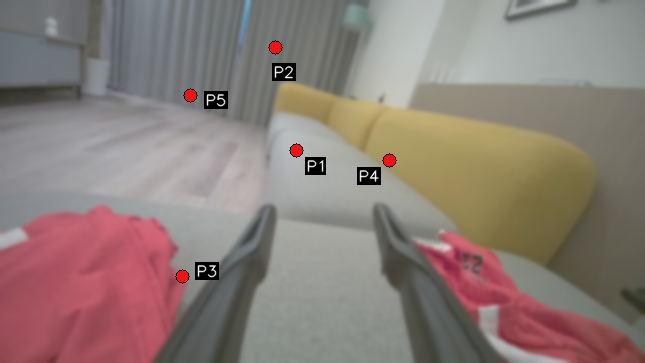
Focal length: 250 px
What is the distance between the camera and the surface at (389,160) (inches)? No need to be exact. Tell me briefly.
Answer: 53 inches.
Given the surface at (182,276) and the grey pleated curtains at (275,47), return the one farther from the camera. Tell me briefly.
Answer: The grey pleated curtains at (275,47).
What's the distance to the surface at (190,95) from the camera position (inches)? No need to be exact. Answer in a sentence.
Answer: I'd estimate 125 inches.
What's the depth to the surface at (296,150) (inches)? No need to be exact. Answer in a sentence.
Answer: I'd estimate 41 inches.
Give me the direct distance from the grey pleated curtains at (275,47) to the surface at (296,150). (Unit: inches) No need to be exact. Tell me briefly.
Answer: approx 110 inches
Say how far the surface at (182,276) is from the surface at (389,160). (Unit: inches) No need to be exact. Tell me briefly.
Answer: Around 50 inches.
